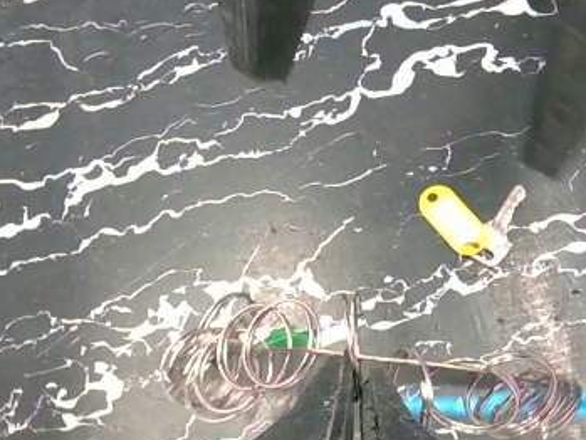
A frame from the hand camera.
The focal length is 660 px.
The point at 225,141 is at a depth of forty-two centimetres.
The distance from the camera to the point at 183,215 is forty-one centimetres.
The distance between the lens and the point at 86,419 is thirty-eight centimetres.
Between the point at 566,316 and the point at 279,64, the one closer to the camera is the point at 279,64.
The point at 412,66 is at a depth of forty-two centimetres.
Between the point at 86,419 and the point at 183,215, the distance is thirteen centimetres.
